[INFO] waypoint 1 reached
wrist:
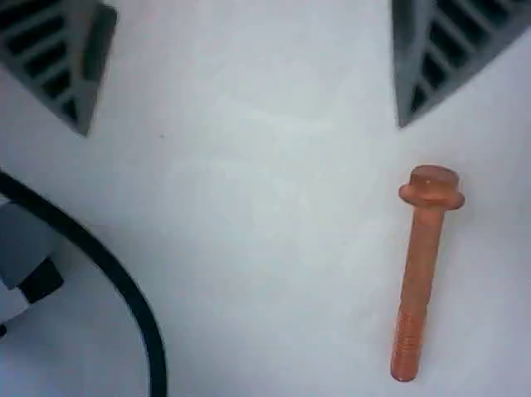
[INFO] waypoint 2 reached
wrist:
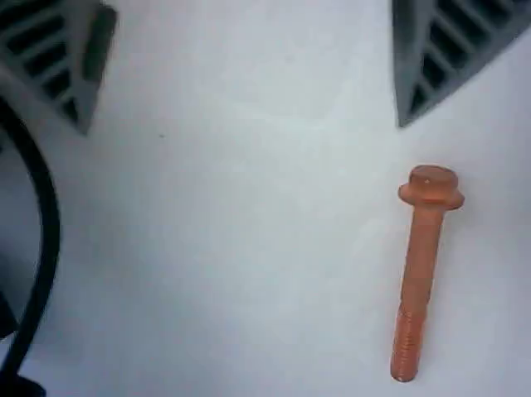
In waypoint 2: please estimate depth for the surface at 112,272 around 0.235 meters
